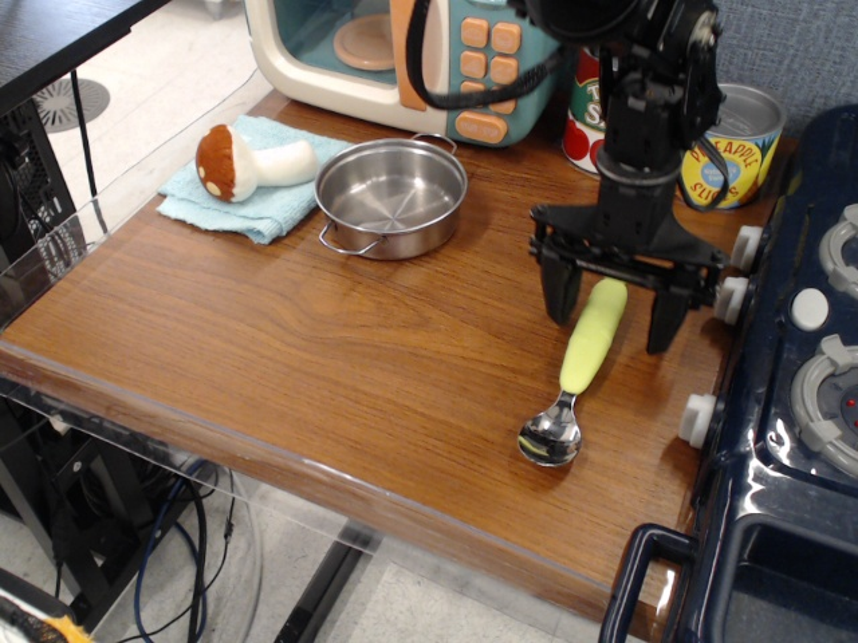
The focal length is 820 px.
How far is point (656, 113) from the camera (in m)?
0.353
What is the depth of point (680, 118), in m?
0.362
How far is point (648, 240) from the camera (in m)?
0.400
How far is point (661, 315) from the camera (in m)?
0.421
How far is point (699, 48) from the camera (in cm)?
32.5
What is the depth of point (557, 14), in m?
0.278
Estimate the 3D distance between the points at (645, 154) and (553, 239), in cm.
7.9
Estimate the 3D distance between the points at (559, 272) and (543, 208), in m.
0.035
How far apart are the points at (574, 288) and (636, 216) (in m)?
0.078
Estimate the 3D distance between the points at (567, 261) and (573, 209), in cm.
2.8
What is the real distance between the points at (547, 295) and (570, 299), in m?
0.018
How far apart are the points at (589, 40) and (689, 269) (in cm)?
16.5
